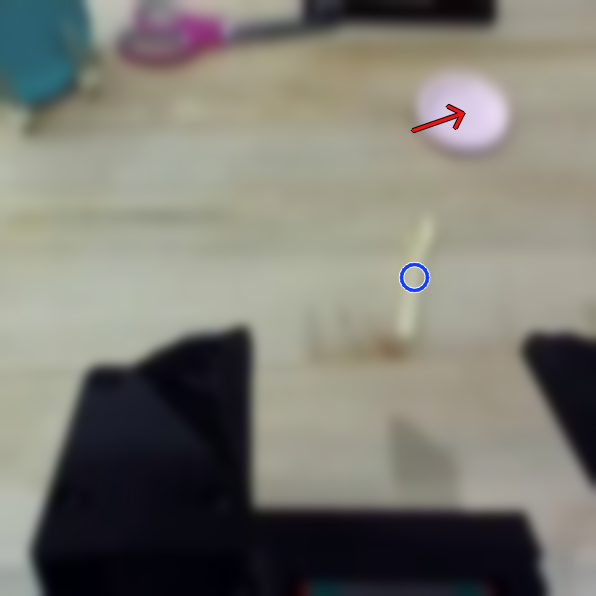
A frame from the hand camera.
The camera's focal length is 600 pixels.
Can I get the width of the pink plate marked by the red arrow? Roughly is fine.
8 centimeters
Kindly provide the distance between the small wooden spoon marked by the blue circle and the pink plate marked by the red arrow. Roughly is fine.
17 centimeters
